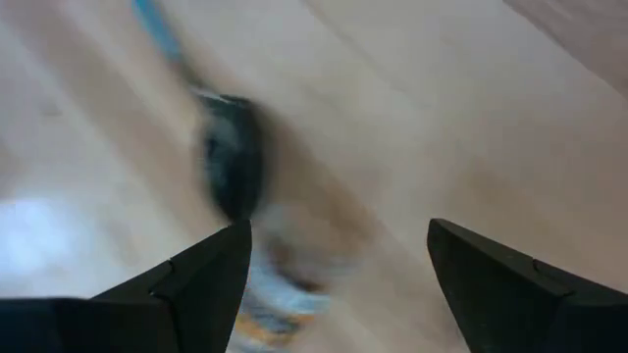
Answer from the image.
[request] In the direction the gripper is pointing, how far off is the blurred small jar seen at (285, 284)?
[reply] 0.029 m
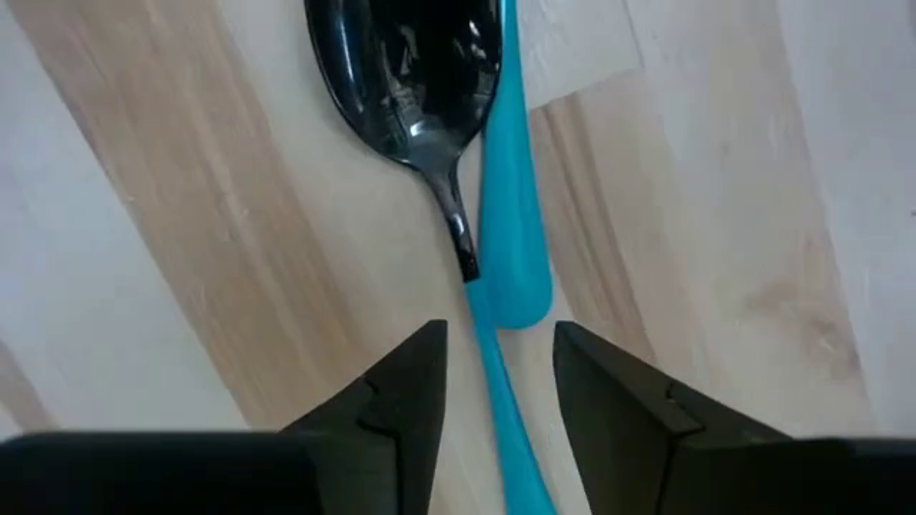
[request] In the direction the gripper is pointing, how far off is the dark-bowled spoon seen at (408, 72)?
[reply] 0.020 m
